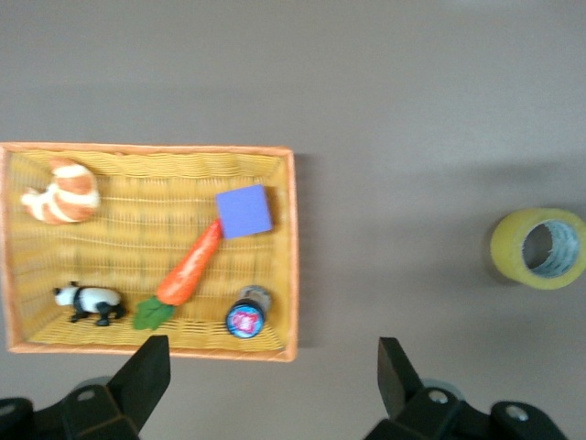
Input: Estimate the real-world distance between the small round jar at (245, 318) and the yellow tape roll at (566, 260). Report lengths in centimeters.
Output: 44.3
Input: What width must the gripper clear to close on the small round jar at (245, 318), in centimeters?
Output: 4.2
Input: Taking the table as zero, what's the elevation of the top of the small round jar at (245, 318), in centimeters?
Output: 9.6
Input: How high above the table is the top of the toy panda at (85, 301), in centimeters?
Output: 4.1
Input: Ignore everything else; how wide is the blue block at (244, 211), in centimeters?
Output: 6.2
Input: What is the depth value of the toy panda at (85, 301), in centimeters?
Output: 49.8
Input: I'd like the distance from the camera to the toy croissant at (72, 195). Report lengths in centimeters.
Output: 47.2
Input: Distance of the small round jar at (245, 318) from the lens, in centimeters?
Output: 43.9
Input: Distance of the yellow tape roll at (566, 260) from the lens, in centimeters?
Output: 48.5
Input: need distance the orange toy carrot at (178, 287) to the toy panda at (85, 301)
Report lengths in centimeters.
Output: 13.7
